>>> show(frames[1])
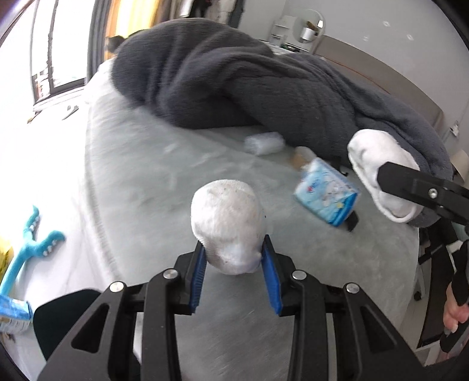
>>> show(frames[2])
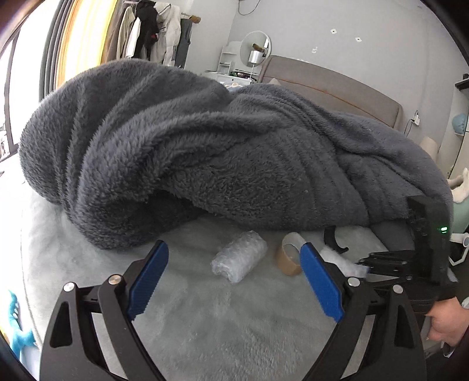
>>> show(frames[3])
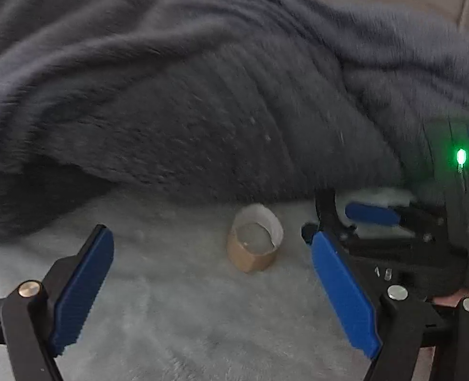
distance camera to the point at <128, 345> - 0.154 m
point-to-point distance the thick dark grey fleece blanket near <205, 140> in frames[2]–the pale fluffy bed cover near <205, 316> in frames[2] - 0.150 m
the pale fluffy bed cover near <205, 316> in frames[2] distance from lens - 0.130 m
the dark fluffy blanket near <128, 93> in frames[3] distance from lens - 0.165 m
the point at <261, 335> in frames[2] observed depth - 0.122 m
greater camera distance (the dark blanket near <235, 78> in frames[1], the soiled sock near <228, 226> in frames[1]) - the dark blanket
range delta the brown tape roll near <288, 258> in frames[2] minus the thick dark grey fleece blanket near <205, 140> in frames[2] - 0.056 m
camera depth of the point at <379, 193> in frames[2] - 0.261 m
